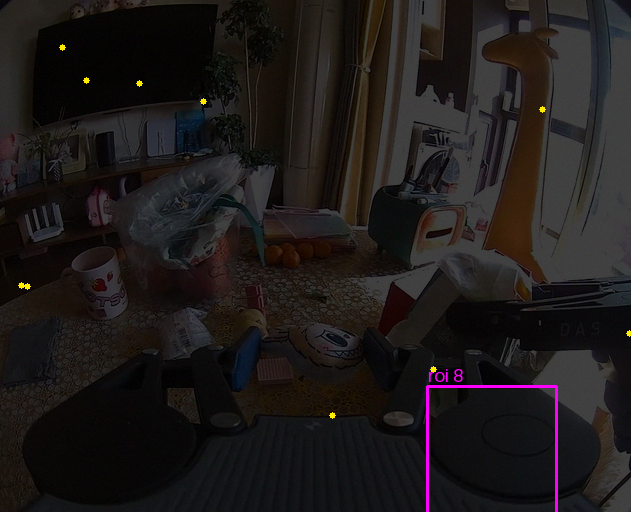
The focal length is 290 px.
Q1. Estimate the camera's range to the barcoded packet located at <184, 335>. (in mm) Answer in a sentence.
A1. The camera is 332 mm from the barcoded packet located at <184, 335>.

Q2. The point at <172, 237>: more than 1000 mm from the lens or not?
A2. No

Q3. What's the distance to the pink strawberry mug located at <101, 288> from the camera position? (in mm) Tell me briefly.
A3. About 361 mm.

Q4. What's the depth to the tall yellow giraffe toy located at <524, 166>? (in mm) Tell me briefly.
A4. Maybe 663 mm.

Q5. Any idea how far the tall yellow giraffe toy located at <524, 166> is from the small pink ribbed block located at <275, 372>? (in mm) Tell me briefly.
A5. Close to 848 mm.

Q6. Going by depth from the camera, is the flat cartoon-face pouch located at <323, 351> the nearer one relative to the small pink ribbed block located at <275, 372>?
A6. Yes

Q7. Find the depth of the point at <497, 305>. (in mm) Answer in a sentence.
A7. It's roughly 136 mm from the lens.

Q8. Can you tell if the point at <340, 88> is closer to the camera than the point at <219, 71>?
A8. No

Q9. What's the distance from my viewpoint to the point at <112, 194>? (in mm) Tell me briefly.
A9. Somewhere near 1397 mm.

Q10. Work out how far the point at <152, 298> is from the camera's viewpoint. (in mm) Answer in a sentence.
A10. Its depth is about 436 mm.

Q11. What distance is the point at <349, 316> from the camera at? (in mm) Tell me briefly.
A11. 463 mm from the camera.

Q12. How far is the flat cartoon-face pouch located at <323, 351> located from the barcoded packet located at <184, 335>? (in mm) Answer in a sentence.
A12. They're about 267 mm apart.

